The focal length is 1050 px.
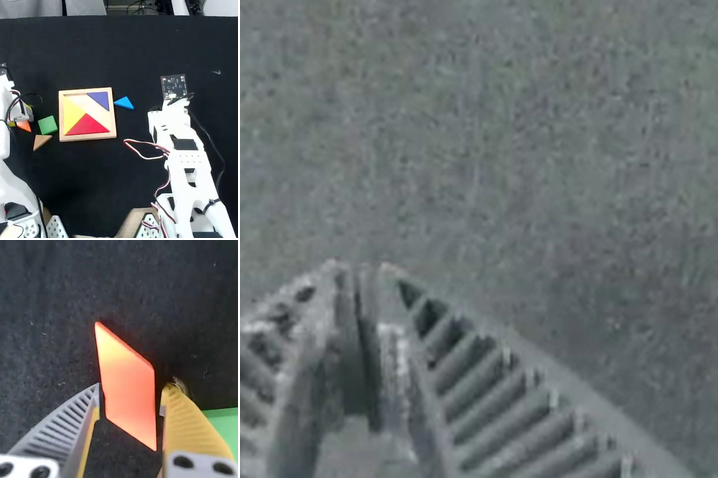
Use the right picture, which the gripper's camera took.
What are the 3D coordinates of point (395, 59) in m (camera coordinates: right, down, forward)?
(-0.015, -0.033, 0.192)

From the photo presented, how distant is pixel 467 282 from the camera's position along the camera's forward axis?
183mm

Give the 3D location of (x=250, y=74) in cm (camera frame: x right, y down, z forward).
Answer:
(-4.2, -3.0, 18.8)

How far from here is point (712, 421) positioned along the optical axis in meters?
0.18

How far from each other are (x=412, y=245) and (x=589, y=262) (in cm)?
3.1

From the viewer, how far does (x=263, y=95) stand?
0.615 feet

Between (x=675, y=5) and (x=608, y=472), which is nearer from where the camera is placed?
(x=608, y=472)

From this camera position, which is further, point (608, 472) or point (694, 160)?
point (694, 160)

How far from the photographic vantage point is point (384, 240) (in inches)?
7.21

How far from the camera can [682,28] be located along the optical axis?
0.20m

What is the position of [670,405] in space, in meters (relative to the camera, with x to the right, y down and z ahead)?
(0.032, 0.028, 0.181)

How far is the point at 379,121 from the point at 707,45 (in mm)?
64

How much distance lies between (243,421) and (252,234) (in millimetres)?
78

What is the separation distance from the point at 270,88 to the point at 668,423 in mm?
91

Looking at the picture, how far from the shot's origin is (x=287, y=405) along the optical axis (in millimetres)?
107

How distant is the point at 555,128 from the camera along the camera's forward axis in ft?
0.63

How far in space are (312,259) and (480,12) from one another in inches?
2.24

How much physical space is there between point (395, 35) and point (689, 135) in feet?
0.19

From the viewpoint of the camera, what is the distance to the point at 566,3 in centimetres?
19.8

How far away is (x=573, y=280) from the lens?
7.28 inches
